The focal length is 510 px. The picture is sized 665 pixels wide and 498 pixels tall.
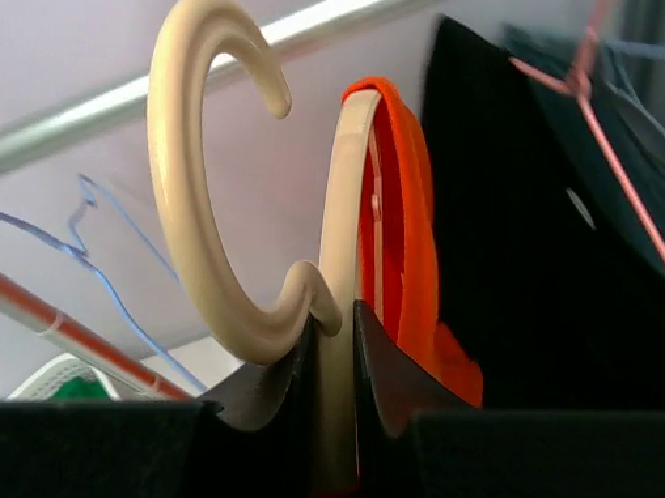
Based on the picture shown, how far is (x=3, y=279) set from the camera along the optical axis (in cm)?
32.0

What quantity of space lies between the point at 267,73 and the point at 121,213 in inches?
20.23

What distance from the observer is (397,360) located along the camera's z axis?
99mm

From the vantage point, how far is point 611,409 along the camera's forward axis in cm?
43.3

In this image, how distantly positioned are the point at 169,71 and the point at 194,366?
0.731 m

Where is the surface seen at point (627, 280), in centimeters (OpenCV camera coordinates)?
(21.1, 2.2, 35.9)

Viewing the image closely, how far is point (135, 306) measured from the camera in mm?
720

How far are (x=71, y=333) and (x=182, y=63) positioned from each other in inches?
13.77

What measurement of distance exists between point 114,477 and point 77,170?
0.552 meters

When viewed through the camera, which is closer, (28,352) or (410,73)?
(410,73)

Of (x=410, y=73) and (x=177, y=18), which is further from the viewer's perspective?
(x=410, y=73)

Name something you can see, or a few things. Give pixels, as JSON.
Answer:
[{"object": "cream hanger", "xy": [178, 182]}, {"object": "pink wire hanger", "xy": [617, 166]}]

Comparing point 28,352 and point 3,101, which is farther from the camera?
point 28,352

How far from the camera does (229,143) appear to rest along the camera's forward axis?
53.2cm

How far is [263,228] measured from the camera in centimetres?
65.1

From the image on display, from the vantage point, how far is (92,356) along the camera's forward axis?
0.395 metres

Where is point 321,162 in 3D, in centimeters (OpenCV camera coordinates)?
(-1.3, -9.8, 58.4)

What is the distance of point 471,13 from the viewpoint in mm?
470
